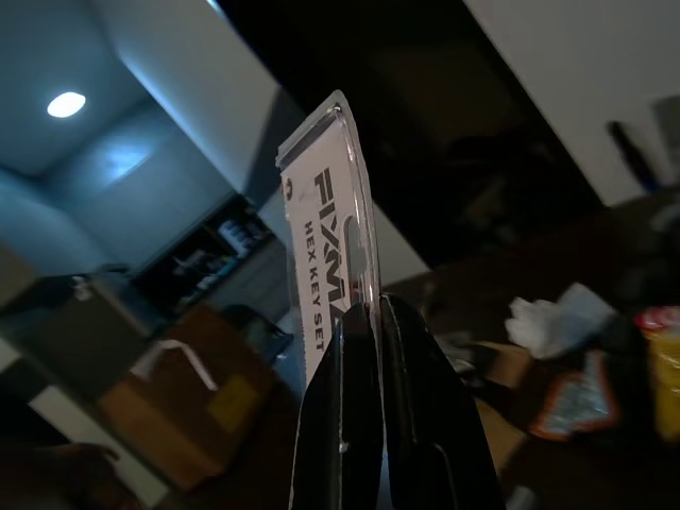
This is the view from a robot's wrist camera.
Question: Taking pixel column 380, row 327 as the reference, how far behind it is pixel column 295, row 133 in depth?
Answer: Pixel column 295, row 133 sits 6.2 cm further back.

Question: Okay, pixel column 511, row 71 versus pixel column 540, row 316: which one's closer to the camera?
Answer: Pixel column 540, row 316 is closer.

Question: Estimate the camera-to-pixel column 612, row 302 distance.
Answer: Maybe 39.6 cm.

